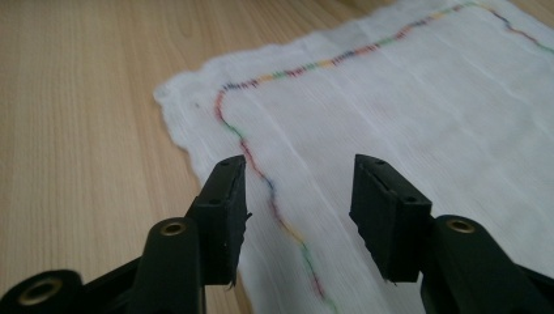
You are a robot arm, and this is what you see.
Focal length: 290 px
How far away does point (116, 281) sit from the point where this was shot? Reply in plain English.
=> About 6 cm.
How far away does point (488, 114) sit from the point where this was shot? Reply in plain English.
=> About 18 cm.
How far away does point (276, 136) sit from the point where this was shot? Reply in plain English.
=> About 16 cm.
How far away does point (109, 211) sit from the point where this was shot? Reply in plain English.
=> About 14 cm.
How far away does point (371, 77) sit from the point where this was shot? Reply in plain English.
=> About 19 cm.
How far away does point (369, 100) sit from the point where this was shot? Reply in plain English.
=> About 18 cm.
